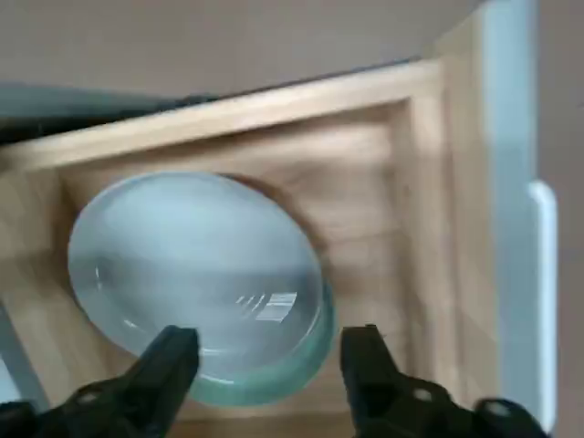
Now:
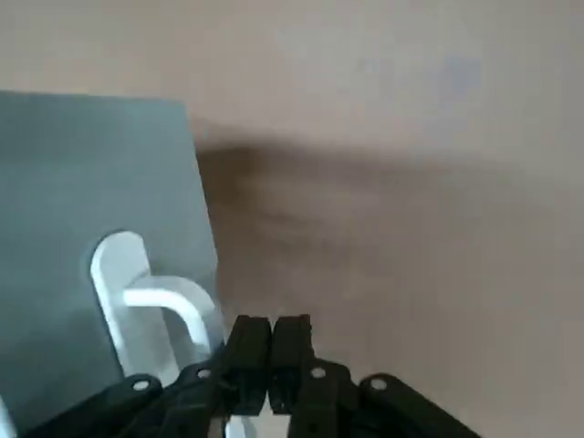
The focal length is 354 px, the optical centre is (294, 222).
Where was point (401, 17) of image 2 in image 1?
[429, 19]
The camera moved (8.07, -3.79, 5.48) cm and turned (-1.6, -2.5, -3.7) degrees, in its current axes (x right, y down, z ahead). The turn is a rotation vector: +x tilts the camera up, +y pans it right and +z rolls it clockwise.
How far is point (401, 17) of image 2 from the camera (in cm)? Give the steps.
In image 1: (429, 19)
Lens distortion: small
Without the rotation = (429, 19) rotated by (1.6, 2.5, 3.7) degrees = (463, 12)
Shift in x = 463 - 401 = 62 px
Pixels from centre = 463 - 294 = 169 px
Depth = (focal length * move right - pixels from centre * move ahead) / shift = (354 * 8.07 - 169 * 5.48) / 62 = (2856.78 - 926.12) / 62 = 1930.66 / 62 = 31.1 cm
